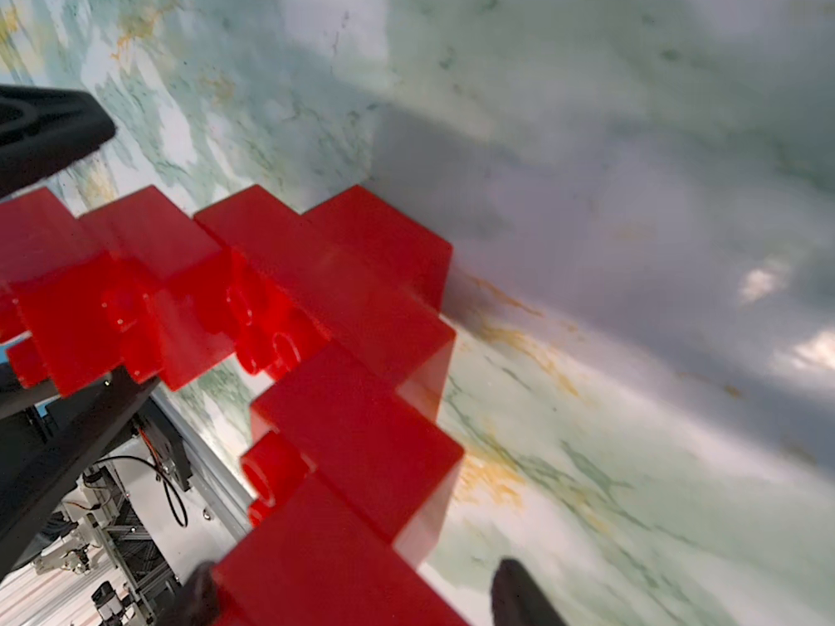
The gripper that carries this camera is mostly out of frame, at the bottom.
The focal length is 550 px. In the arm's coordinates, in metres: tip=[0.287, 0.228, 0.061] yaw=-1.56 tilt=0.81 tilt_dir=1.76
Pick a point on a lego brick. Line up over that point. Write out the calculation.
Lego brick: at (375, 449)
Where the gripper would land: (522, 413)
Error right in the image ≈ -0.002 m
Error up in the image ≈ 0.027 m (measured parallel to the ground, though from here the point appears below the landing spot)
Image right, in the arm's axes = (cos(yaw), sin(yaw)) = (cos(-1.56), sin(-1.56)) = (0.011, -1.000)
Image up, in the arm's axes = (-sin(yaw), cos(yaw)) = (1.000, 0.011)
Move = error right × image right + error up × image up = -0.002 × (0.011, -1.000) + 0.027 × (1.000, 0.011) = (0.027, 0.002) m
Target = tip + move = (0.287, 0.228) + (0.027, 0.002) = (0.314, 0.230) m
Length of the move = √(0.027² + 0.002²) = 0.027 m
Lined up already (within 0.02 m)? 0.027 ≥ 0.02, so no
